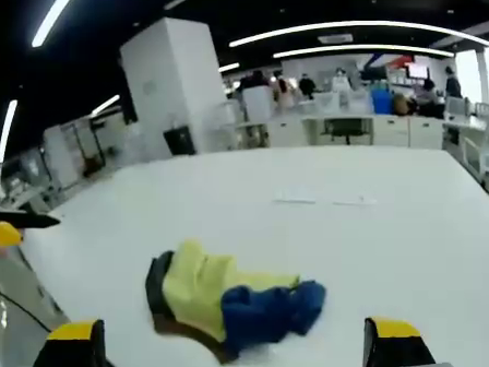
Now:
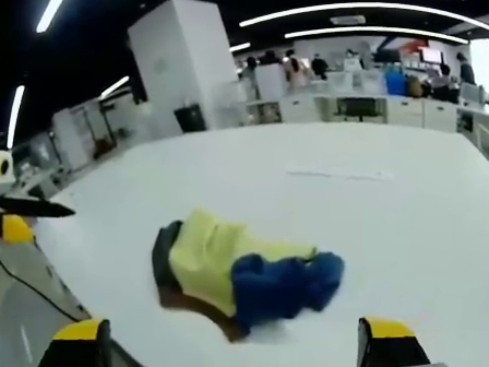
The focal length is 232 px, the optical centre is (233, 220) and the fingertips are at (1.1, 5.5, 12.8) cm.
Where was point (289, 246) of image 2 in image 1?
[274, 277]
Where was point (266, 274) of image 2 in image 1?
[253, 304]
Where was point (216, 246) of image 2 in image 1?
[206, 277]
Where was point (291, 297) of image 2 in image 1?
[277, 324]
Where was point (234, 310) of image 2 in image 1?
[224, 336]
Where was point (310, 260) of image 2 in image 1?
[294, 289]
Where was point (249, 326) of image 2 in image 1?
[238, 350]
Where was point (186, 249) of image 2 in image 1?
[178, 279]
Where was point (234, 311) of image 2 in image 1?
[224, 337]
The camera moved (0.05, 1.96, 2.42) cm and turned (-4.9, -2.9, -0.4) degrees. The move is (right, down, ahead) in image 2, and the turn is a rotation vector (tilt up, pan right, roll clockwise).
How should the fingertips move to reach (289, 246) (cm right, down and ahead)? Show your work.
In image 1: (274, 277)
Lens distortion: too large to triangulate
Depth by eye ≈ 32.5 cm
Right of the camera ≈ 8.1 cm
Down from the camera ≈ 3.8 cm
Offset = (right, down, depth) - fingertips = (8.1, 3.8, 32.5) - (1.1, 5.5, 12.8) = (7.0, -1.7, 19.7) cm
Between the fingers? no
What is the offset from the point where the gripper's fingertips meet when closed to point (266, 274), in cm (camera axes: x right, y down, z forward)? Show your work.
In image 1: (253, 304)
Lens distortion: small
Corrected for the turn = (253, 304) rotated by (4.9, 2.9, 0.4) degrees = (264, 283)
Shift in y = 283 - 274 = 9 px, too small to triangulate
Depth by eye ≈ 27.1 cm
Right of the camera ≈ 4.1 cm
Down from the camera ≈ 6.5 cm
Offset = (right, down, depth) - fingertips = (4.1, 6.5, 27.1) - (1.1, 5.5, 12.8) = (3.0, 1.0, 14.3) cm
Between the fingers? no
